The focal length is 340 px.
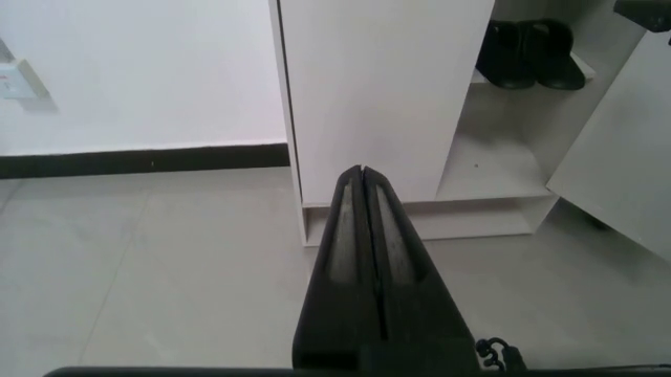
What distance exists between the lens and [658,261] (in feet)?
2.130

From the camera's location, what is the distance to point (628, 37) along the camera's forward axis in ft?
1.380

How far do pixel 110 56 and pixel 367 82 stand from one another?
1.635 feet

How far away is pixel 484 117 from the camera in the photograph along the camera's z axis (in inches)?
27.45

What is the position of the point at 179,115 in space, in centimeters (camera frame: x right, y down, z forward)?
(-31.6, -16.0, 70.6)

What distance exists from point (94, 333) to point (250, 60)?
54.0cm

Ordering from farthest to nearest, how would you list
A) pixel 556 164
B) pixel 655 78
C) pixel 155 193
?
pixel 155 193
pixel 556 164
pixel 655 78

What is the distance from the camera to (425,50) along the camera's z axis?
0.394 meters

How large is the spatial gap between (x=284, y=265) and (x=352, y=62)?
39.5 centimetres

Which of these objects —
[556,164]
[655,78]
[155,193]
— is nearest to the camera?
[655,78]

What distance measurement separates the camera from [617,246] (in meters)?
0.670

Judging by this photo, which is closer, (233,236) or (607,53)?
(607,53)

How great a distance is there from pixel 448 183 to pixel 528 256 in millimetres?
235

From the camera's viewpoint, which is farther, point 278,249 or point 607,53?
point 278,249

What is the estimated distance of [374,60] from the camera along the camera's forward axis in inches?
15.66

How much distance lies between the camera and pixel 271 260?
0.650m

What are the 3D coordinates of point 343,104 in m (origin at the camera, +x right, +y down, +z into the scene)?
(0.013, -0.114, 0.437)

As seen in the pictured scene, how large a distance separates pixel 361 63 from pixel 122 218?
1.976ft

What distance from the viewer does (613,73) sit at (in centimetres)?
44.1

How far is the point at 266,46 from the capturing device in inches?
24.39

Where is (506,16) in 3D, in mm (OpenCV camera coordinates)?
(314, -319, 610)

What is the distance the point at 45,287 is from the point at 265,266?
0.394 m

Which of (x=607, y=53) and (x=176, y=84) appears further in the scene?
(x=176, y=84)
